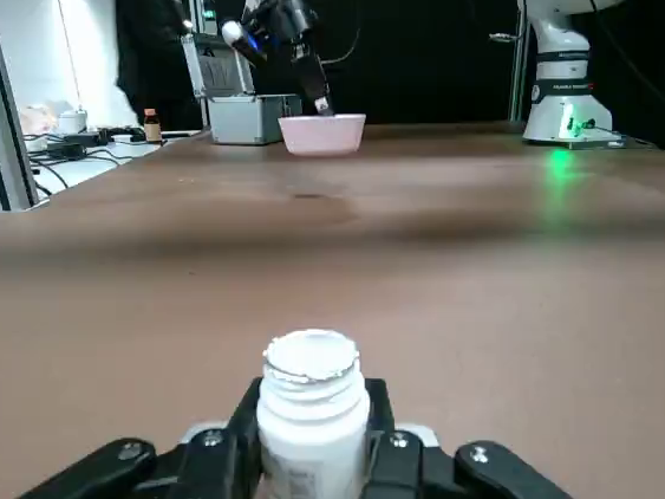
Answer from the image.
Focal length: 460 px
The spot at (190,284) and the spot at (462,322) differ in depth, and the closer of them is the spot at (462,322).
The spot at (85,362) and the spot at (71,304) differ in depth, and the closer of them is the spot at (85,362).
The spot at (626,56) and the spot at (118,180) differ in depth, and the closer of them is the spot at (118,180).
Measured from the camera, the spot at (378,84) is 1714 millimeters away.
